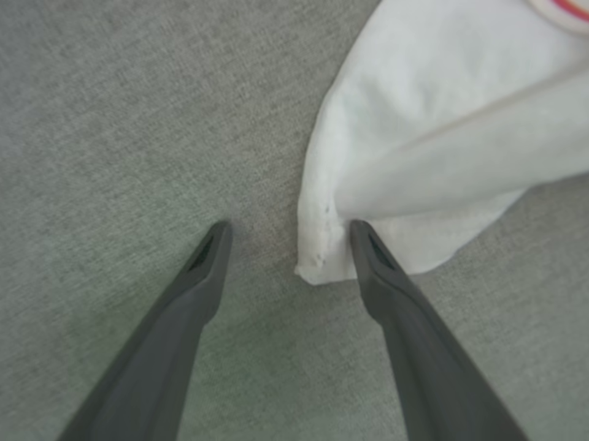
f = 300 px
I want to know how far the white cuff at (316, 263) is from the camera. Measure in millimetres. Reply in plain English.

From where the picture was taken, the white cuff at (316, 263) is about 95 mm away.

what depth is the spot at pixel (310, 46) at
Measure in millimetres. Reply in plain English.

The range from the camera to the spot at pixel (310, 46) is 84 mm.

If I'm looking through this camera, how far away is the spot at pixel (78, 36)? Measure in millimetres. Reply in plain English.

The spot at pixel (78, 36) has a depth from the camera of 78 mm.

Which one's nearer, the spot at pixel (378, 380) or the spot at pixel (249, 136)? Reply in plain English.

Of the spot at pixel (378, 380) and the spot at pixel (249, 136), the lower depth value goes to the spot at pixel (249, 136).

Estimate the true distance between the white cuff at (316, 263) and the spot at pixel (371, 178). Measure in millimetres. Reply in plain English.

The direct distance between the white cuff at (316, 263) and the spot at pixel (371, 178) works out to 32 mm.

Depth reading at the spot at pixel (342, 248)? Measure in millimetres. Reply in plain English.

The z-distance from the camera to the spot at pixel (342, 248) is 99 mm.

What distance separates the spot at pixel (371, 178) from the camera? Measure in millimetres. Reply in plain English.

The estimated depth of the spot at pixel (371, 178) from the camera is 94 mm.

